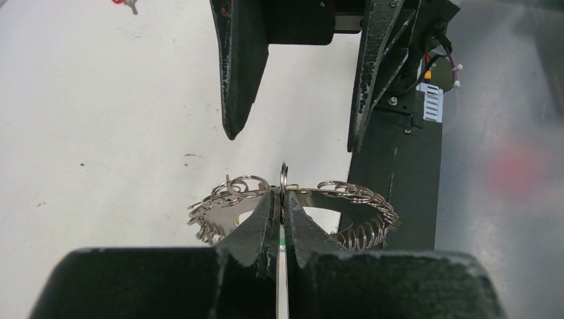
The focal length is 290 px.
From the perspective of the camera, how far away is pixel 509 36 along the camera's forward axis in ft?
1.674

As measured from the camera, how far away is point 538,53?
1.630ft

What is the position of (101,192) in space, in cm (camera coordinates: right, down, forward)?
(-26.1, 4.2, 40.5)

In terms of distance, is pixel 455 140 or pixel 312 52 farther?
pixel 312 52

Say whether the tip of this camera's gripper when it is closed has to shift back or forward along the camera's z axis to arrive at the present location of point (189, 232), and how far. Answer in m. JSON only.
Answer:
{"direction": "forward", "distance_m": 0.235}

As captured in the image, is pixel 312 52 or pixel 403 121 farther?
pixel 312 52

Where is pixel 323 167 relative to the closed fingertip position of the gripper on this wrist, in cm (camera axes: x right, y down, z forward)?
(5.6, -1.2, 26.8)

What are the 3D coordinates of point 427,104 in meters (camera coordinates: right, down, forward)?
(0.226, -0.093, 0.455)

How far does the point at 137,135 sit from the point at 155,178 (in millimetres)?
80

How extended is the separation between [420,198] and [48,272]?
50.2cm

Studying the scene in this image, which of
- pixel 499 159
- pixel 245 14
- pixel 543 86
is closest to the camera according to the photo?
pixel 245 14

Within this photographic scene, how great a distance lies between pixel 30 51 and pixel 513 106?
32.25 inches

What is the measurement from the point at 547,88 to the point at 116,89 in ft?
2.330

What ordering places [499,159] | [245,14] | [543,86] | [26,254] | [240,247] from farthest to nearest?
[543,86] → [499,159] → [26,254] → [245,14] → [240,247]

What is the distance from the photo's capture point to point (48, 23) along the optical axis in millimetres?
520

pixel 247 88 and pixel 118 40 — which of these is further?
pixel 118 40

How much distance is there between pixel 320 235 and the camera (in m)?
0.088

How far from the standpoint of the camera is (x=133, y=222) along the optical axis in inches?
15.36

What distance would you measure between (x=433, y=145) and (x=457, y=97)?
10.6 centimetres

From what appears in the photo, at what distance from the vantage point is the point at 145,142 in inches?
17.04

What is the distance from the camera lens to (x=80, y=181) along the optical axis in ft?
1.346

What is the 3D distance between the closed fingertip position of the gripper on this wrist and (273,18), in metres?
0.106

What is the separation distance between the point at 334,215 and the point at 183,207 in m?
0.207

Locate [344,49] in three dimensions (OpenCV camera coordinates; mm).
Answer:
(101, -194, 493)

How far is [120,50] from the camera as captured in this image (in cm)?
49.5

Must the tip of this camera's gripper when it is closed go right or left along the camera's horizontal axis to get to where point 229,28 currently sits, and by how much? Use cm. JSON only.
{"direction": "left", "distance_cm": 2.4}

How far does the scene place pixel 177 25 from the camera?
1.690 feet
